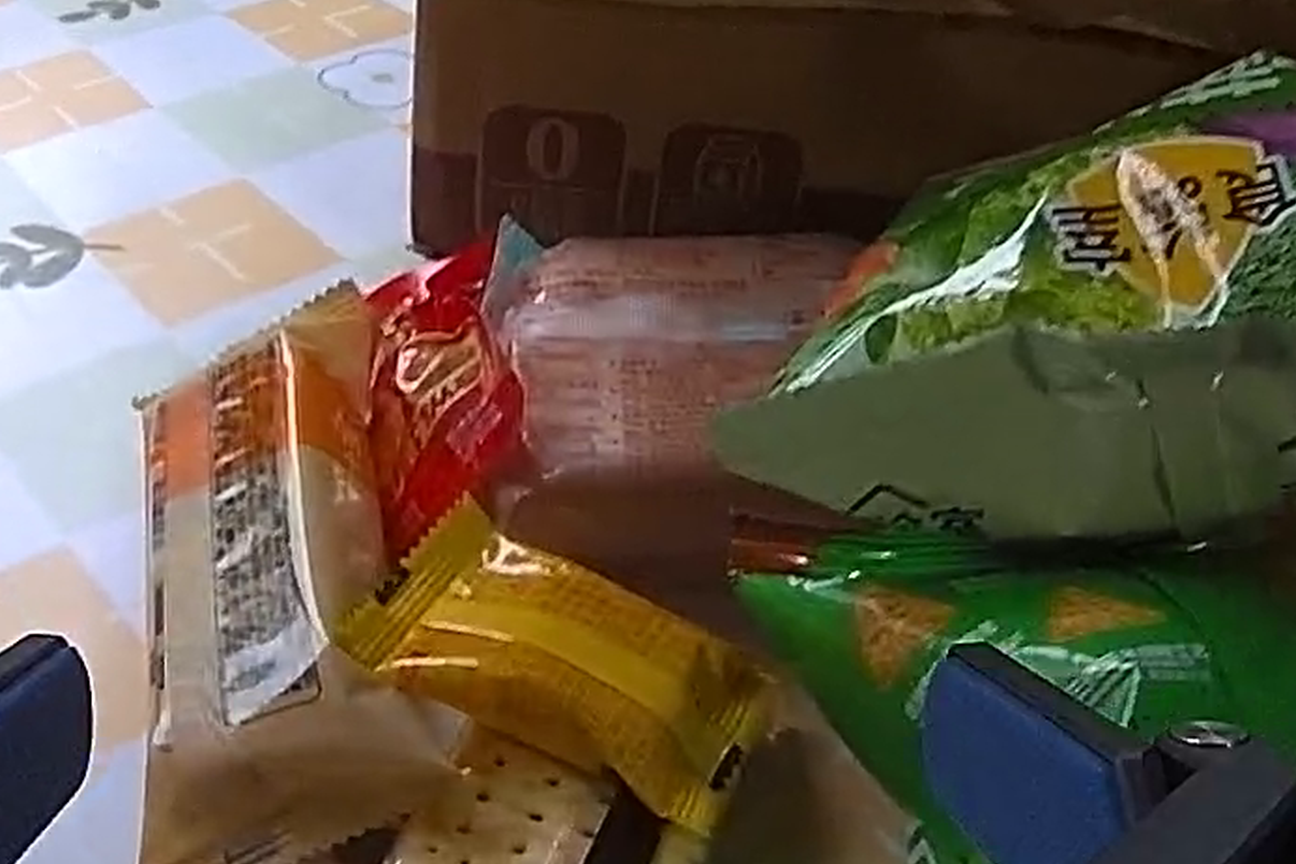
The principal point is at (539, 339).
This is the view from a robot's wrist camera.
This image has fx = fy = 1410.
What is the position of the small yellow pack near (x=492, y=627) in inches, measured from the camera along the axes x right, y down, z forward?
(-0.1, 2.0, 9.1)
